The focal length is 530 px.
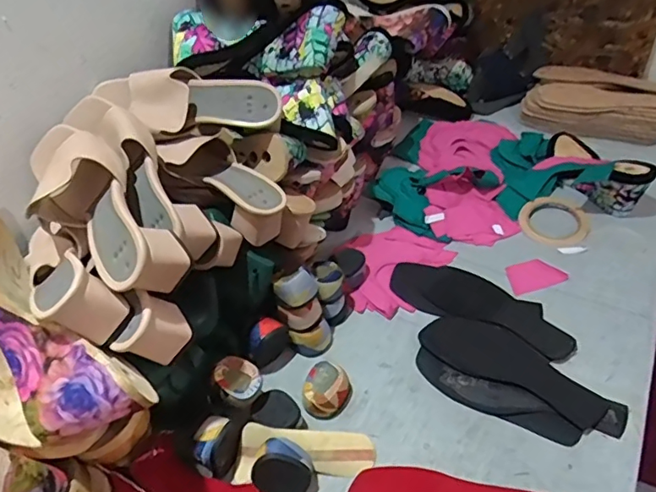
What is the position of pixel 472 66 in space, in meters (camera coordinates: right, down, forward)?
(0.308, -0.384, 1.138)

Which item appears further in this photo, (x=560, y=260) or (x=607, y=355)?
(x=560, y=260)

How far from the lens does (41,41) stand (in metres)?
0.593

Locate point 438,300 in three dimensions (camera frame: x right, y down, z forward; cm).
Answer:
(15.3, 7.6, 73.9)

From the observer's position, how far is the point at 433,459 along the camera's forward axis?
0.578 m

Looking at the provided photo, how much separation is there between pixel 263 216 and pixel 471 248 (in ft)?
1.200

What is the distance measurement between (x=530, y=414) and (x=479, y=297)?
182 millimetres

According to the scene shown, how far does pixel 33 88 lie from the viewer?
60.1 centimetres

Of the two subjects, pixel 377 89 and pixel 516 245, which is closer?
pixel 516 245

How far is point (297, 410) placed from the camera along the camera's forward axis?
61.0 centimetres

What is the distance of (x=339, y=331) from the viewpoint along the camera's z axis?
0.729m

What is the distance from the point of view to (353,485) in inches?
21.42

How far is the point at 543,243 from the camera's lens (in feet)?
2.660

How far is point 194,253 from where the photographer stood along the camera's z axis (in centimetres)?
57.8

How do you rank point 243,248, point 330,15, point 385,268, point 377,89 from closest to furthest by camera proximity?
point 243,248
point 330,15
point 385,268
point 377,89

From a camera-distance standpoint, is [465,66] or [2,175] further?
[465,66]

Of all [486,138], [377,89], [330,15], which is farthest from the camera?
[486,138]

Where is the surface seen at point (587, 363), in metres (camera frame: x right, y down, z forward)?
(0.319, 0.145, 0.652)

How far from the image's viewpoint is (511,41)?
1177 mm

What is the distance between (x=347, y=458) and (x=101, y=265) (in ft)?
1.084

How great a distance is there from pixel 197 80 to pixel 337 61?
30.5cm

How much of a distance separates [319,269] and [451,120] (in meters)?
0.563

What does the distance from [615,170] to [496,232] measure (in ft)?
0.671
